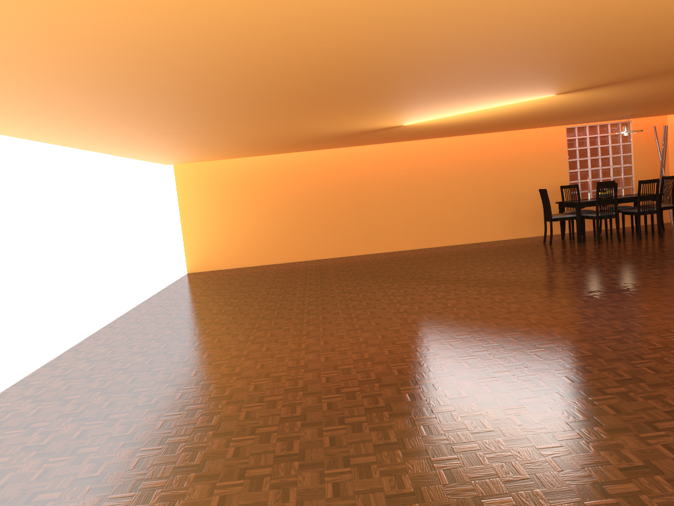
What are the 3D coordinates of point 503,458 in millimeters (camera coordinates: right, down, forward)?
(641, 790, 2243)

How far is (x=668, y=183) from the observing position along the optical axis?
8501 millimetres

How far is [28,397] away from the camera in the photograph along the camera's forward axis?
3641 mm

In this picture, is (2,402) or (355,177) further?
(355,177)

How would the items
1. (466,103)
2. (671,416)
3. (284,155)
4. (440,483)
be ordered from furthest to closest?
(284,155), (466,103), (671,416), (440,483)

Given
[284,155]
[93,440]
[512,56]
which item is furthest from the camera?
[284,155]

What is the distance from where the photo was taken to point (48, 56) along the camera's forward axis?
2.27 meters

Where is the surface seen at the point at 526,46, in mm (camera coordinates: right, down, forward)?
(972, -1056, 2987)

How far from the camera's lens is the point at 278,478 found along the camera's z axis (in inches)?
89.3

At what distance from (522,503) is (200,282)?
6768 millimetres

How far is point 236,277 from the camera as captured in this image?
8.35m

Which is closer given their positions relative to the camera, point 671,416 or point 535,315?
point 671,416

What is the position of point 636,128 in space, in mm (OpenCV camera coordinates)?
(4849, -2011, 9461)

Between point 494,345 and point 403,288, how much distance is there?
2.40 m

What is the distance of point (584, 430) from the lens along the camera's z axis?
241cm

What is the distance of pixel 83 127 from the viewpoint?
4.19m

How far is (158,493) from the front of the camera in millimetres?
2246

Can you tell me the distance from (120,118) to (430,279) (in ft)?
12.3

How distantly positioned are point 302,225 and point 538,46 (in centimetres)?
662

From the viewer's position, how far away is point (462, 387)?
305 cm

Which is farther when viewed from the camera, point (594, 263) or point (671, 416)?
point (594, 263)

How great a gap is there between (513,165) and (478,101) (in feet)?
15.6

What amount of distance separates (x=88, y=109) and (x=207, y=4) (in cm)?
197
